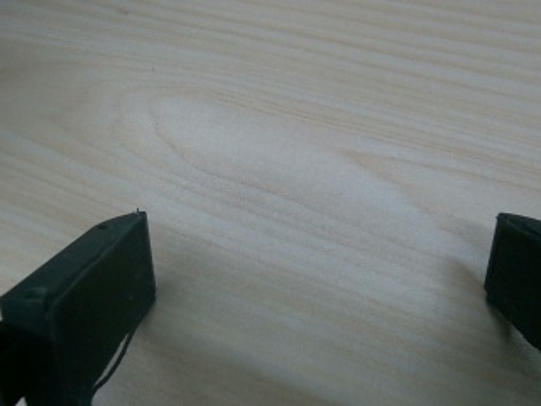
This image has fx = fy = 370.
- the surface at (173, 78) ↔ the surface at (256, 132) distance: 41 millimeters.
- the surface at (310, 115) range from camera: 129 millimeters.
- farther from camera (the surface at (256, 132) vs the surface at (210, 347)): The surface at (256, 132).
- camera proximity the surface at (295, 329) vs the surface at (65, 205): The surface at (295, 329).
